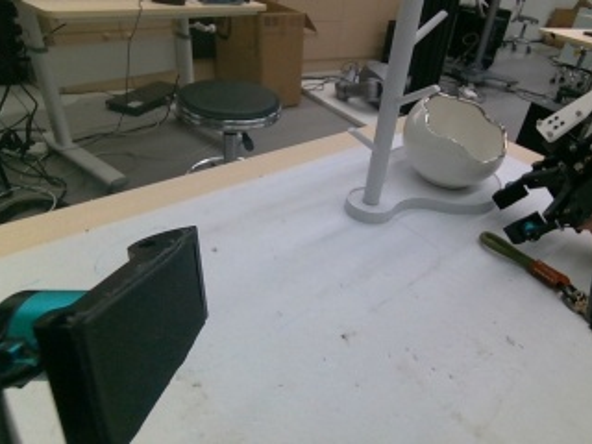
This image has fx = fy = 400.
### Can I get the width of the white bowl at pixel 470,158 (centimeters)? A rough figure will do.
It measures about 12 centimeters.

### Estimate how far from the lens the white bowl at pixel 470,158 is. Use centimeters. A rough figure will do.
It's 47 centimeters away.

